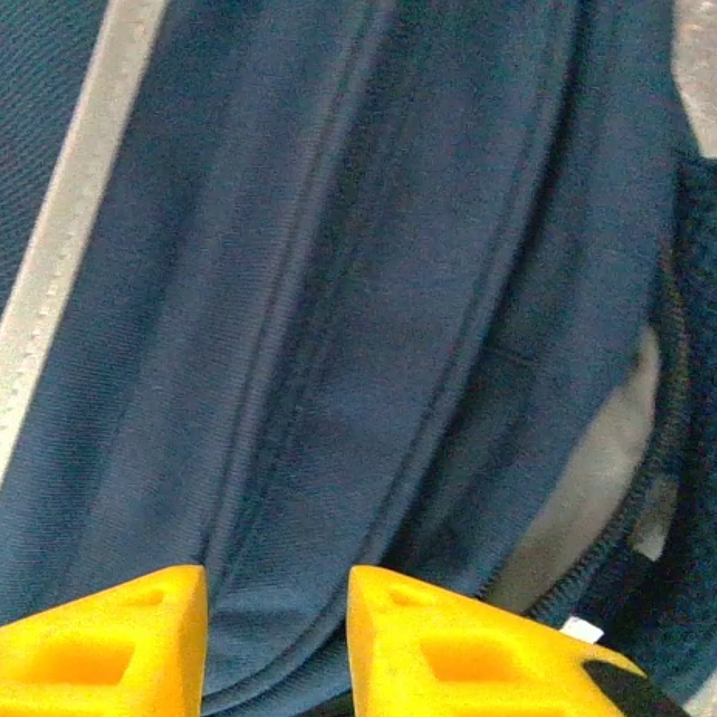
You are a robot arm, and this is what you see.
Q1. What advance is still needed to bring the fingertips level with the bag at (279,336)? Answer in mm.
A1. Around 31 mm to go.

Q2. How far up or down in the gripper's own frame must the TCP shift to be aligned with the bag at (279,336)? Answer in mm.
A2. Move 30 mm up.

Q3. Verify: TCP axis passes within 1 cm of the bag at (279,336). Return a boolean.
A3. false

